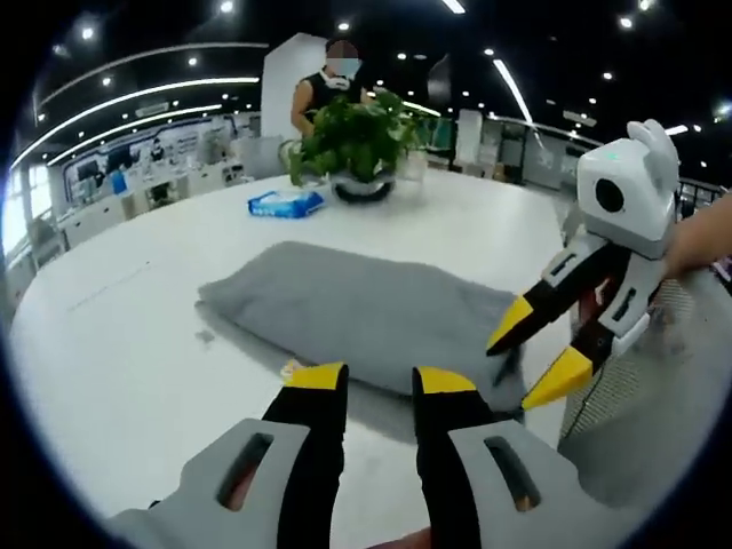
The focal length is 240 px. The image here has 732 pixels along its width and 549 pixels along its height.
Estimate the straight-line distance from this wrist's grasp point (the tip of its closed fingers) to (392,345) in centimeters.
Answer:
7.7

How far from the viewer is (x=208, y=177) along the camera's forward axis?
1.951 m

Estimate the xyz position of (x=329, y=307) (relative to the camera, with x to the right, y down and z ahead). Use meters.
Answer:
(-0.046, 0.041, 0.240)

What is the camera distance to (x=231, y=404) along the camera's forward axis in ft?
0.457

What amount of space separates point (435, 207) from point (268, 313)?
555 millimetres

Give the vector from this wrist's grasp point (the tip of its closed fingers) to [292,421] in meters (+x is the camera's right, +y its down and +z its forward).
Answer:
(-0.025, 0.001, -0.060)

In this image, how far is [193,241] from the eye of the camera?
39.1 centimetres

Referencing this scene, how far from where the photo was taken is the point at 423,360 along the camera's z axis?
0.183m

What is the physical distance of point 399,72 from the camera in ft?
12.725

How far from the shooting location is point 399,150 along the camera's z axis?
0.520 m

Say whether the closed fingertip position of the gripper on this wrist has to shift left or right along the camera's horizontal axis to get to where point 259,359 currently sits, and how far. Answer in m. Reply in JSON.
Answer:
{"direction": "left", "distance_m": 0.098}

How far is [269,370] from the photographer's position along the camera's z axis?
0.573 feet

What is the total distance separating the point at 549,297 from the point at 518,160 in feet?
19.840

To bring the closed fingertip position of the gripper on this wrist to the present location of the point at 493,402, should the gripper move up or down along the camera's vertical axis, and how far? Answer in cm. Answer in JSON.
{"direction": "down", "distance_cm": 5.2}

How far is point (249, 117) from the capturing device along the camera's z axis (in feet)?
13.147

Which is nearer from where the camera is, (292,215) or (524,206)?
(292,215)

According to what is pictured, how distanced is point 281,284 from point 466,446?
25.6 centimetres

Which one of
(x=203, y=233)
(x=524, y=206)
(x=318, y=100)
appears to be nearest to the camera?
(x=203, y=233)

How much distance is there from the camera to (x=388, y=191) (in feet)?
1.989

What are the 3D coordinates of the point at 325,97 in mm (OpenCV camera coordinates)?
(-305, -1034, 1204)

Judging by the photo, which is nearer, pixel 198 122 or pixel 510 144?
pixel 198 122

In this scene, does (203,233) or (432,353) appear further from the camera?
(203,233)

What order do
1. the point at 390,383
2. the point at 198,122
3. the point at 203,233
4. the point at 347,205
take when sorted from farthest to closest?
the point at 198,122 > the point at 347,205 > the point at 203,233 > the point at 390,383

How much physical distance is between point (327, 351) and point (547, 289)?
17.7 cm

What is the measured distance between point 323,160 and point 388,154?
0.501ft

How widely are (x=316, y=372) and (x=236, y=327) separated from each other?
0.161 meters

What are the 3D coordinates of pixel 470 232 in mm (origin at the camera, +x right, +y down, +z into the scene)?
(207, -73, 495)
